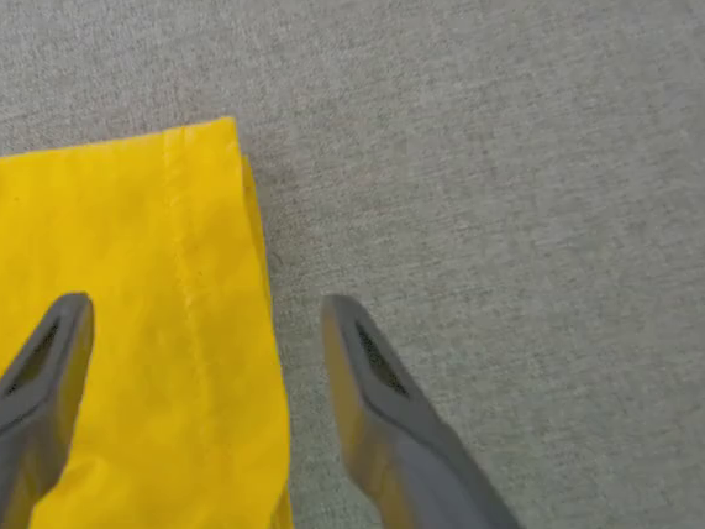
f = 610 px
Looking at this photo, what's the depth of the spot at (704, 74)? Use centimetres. 15.8 centimetres.
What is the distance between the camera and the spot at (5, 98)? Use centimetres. 14.1 centimetres.
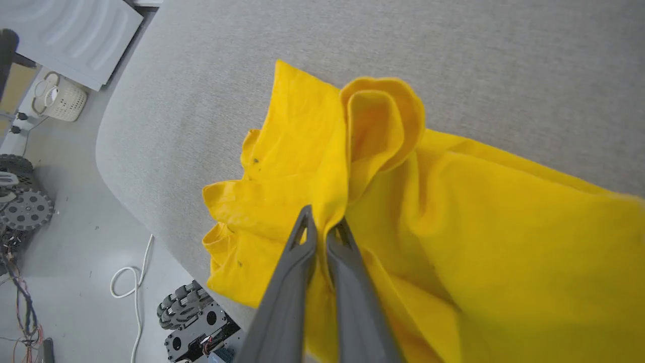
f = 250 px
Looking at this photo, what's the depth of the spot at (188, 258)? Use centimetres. 22.1 centimetres.
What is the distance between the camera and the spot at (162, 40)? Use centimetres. 33.9 centimetres.
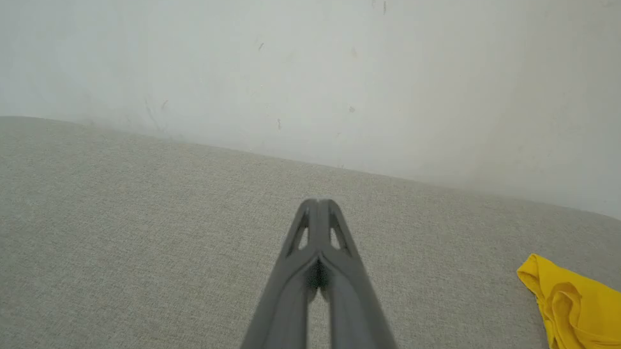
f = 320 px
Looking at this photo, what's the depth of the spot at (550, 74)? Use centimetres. 41.1 centimetres.
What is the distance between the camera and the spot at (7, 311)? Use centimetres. 22.1 centimetres.
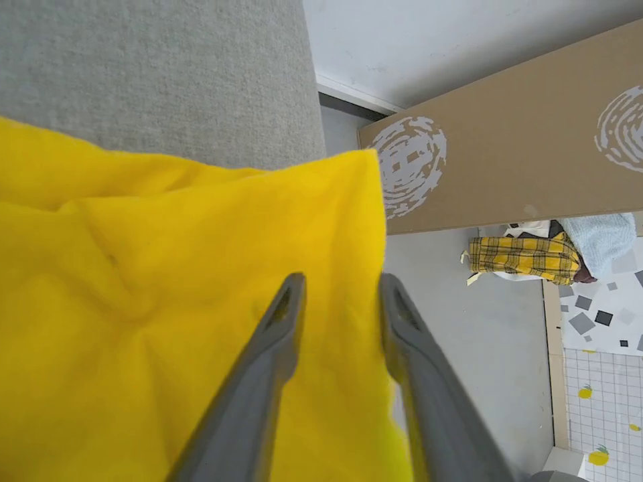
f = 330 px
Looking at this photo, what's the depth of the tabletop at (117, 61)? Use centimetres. 11.6 centimetres.
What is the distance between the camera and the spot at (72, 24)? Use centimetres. 10.7 centimetres.
